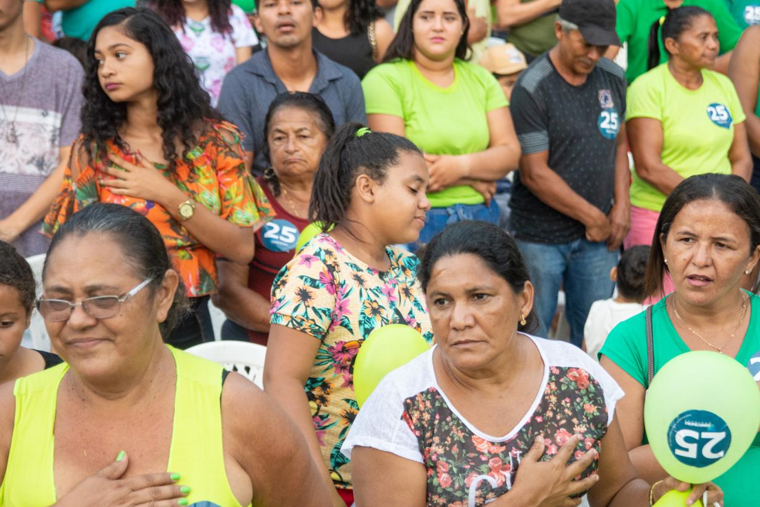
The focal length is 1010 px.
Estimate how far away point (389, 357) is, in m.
2.643
